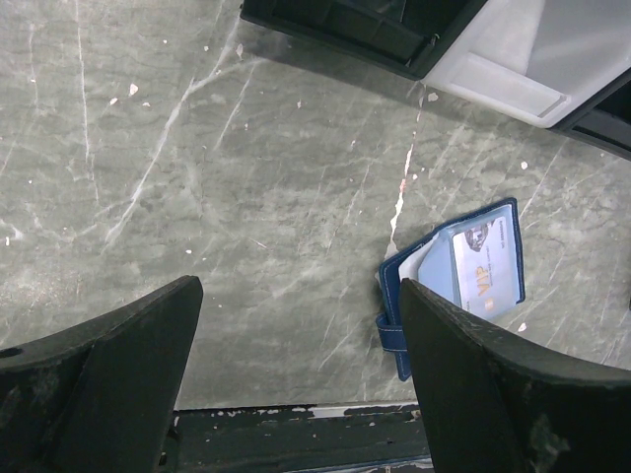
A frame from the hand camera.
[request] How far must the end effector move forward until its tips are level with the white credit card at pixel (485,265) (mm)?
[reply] ~112 mm
